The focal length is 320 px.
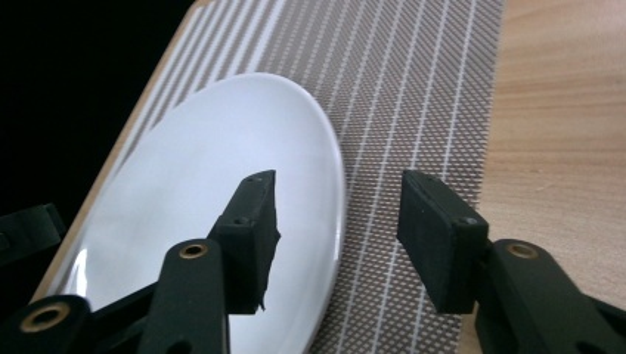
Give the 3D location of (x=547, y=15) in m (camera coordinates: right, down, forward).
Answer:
(0.093, -0.064, 0.127)

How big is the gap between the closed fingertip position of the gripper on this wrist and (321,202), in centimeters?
2.6

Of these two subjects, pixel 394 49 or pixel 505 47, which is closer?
pixel 505 47

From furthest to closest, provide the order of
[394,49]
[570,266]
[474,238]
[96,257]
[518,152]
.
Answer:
[96,257]
[394,49]
[518,152]
[570,266]
[474,238]

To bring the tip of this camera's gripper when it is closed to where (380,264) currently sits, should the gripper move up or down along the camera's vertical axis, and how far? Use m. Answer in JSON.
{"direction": "down", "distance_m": 0.027}

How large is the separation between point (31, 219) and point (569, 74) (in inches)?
9.89

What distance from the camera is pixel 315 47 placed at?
201 millimetres

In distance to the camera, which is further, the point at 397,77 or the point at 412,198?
the point at 397,77

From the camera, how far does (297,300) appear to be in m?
0.133

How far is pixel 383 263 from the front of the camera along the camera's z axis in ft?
0.395

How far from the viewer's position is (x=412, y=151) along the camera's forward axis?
0.437 feet

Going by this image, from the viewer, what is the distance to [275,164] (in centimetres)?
17.0

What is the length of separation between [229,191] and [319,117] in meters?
0.073

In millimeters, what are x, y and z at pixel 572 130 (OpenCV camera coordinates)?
(85, -15, 105)

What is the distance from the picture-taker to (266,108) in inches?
7.17

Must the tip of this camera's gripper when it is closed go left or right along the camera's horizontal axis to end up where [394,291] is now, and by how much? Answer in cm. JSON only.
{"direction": "right", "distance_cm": 2.0}

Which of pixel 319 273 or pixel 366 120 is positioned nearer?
pixel 319 273

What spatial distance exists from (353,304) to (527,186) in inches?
2.86

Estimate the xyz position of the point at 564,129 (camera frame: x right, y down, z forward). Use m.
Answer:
(0.084, -0.016, 0.106)

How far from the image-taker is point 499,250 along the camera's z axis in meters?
0.066

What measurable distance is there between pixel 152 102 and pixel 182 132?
10.6cm

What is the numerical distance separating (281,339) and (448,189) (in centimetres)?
9.2

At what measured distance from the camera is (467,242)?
68mm

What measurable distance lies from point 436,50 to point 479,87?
0.104 ft

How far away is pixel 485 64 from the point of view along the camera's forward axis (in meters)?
0.132

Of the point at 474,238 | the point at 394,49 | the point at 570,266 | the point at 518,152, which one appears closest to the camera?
the point at 474,238

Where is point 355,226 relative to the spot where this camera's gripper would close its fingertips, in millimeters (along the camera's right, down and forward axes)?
(9, 14, 21)
